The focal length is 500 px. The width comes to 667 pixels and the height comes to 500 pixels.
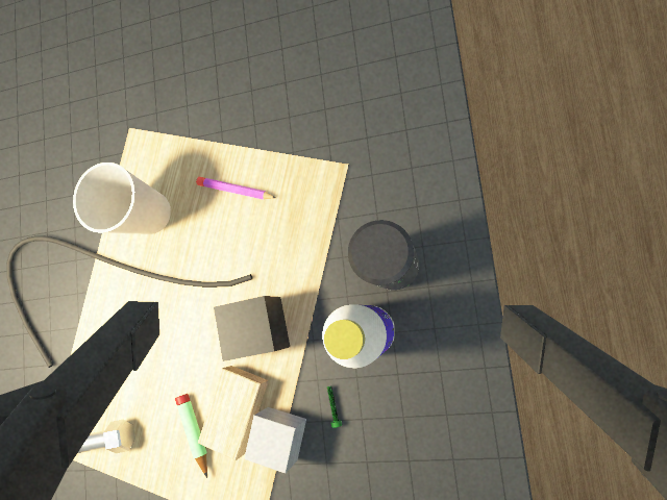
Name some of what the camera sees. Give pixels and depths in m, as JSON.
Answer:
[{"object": "pencil", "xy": [233, 189], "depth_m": 0.569}, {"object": "marker", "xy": [192, 431], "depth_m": 0.542}, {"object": "can", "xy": [384, 255], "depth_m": 0.404}, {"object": "block", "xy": [275, 440], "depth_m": 0.492}, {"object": "bottle", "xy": [355, 335], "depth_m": 0.380}, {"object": "bolt", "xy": [334, 409], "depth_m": 0.523}]

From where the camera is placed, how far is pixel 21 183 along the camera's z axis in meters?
0.65

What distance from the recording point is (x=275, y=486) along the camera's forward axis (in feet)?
1.75

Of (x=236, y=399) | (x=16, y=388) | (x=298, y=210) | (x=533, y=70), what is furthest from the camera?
(x=533, y=70)

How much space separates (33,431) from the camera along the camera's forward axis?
0.08 meters

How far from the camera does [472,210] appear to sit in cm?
52.6

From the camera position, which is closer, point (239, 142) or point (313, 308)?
point (313, 308)

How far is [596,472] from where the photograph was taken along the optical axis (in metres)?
1.22

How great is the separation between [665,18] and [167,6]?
125.8 centimetres

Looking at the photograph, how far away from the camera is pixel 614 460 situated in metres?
1.22

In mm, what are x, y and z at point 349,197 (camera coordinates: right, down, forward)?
(17, -58, 553)

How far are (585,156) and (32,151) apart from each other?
1.23 meters

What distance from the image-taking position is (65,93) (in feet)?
2.12

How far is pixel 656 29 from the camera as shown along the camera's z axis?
51.26 inches

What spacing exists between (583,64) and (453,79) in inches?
38.45

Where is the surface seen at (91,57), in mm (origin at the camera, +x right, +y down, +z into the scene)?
(-324, -257, 645)

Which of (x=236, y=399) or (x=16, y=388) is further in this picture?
(x=16, y=388)

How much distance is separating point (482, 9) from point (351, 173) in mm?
1083
